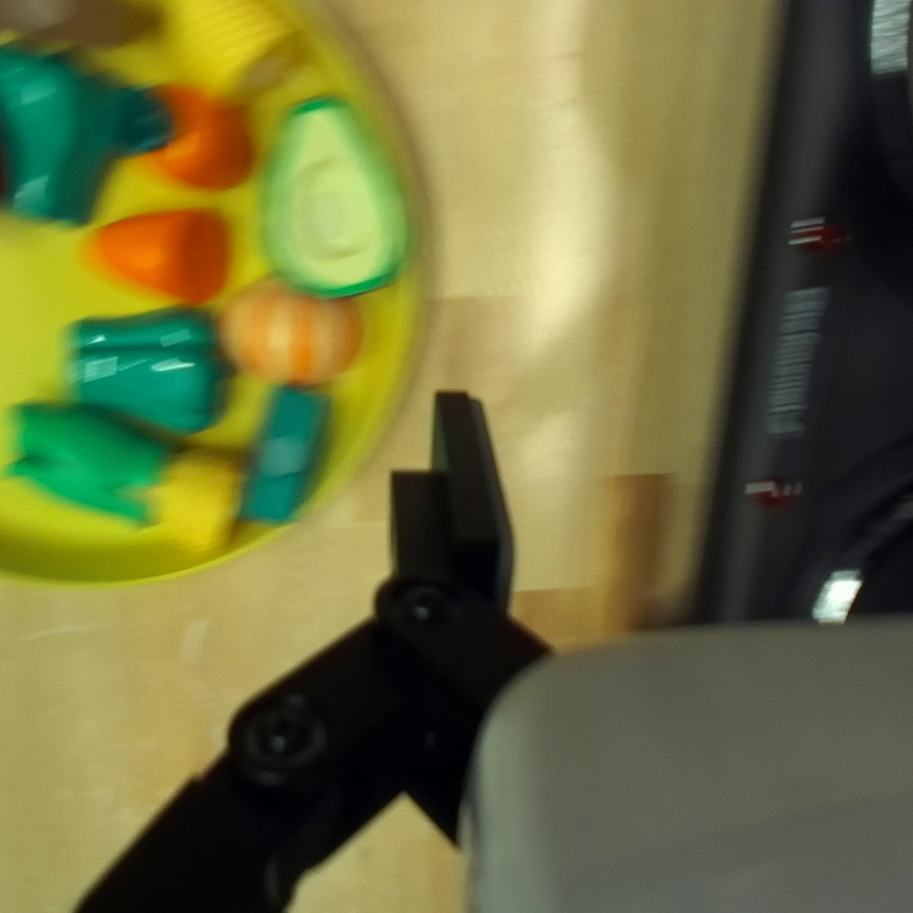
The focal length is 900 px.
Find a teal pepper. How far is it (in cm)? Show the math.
Location: (75, 118)
Edges: (29, 216), (87, 72)
Span in pixels = sqrt((87 - 29)^2 + (216 - 72)^2) = 155 px
Actual span ≈ 5.1 cm
Depth = focal length * actual span / span in pixels = 900 * 5.1 / 155 = 29.6 cm
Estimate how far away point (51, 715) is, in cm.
39.2
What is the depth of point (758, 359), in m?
0.323
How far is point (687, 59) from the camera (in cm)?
33.5
